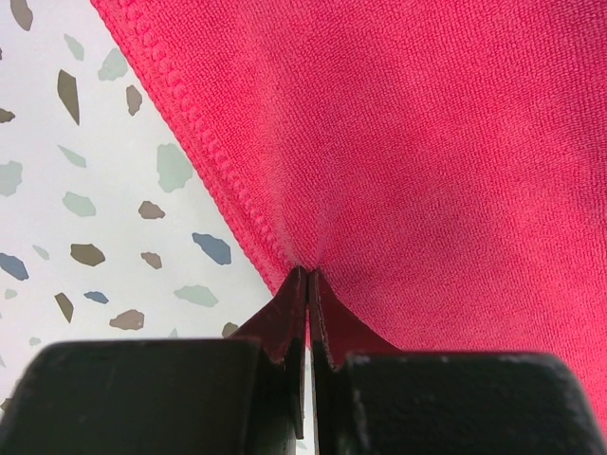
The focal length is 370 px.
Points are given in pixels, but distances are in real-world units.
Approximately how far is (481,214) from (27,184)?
0.18 meters

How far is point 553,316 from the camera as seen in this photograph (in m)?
0.15

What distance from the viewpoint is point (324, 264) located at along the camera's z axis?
0.492 ft

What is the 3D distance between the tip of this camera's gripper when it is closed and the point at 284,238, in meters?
0.02

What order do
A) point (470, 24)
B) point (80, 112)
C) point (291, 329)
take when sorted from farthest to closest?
point (80, 112) → point (470, 24) → point (291, 329)

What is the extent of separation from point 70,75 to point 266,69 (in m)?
0.07

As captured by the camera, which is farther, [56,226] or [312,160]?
[56,226]

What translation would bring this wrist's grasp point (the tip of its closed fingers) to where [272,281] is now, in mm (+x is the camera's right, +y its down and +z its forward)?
(-14, 2, 4)

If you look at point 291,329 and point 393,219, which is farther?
point 393,219

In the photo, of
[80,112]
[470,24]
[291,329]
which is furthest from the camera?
[80,112]

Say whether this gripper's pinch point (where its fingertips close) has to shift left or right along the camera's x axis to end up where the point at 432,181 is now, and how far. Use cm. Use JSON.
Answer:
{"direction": "right", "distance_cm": 4.6}

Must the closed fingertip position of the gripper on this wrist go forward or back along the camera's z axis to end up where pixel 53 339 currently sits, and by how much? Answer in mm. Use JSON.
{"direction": "forward", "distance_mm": 47}

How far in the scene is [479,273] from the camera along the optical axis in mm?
150

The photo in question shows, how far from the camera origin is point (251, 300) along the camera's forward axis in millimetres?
172

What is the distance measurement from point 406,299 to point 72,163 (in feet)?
0.48

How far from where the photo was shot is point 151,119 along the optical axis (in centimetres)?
13.7

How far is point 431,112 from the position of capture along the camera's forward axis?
0.418 ft

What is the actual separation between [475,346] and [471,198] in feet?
0.23

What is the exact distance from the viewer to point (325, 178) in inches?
5.38

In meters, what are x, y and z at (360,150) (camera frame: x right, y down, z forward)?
(0.018, -0.030, 0.134)

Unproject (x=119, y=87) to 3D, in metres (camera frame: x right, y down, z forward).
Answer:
(-0.069, -0.052, 0.132)

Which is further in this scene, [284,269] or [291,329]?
[284,269]

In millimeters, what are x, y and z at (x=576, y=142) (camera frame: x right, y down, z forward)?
(92, -32, 128)

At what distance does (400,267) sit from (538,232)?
5.4 centimetres

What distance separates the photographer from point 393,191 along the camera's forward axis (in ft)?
0.46

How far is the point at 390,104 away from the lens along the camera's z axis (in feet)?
0.42

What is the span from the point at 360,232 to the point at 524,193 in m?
0.06
